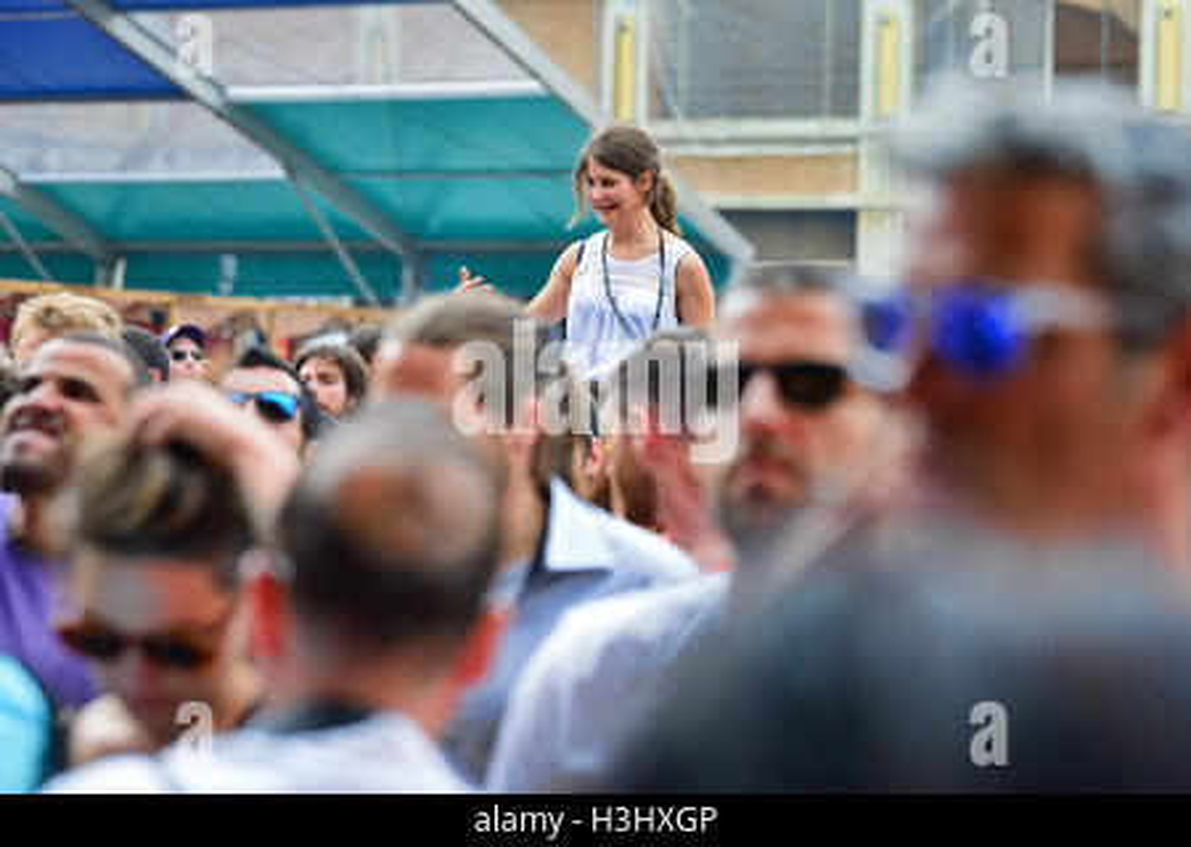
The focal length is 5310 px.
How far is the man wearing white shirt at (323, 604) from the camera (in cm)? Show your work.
Edge pixels: (42, 790), (475, 790)
Physical size ~ 32.5 cm
Apparent size = 475 - 42 = 433 px
Depth = focal length * physical size / apparent size = 5310 * 32.5 / 433 = 398.6 cm
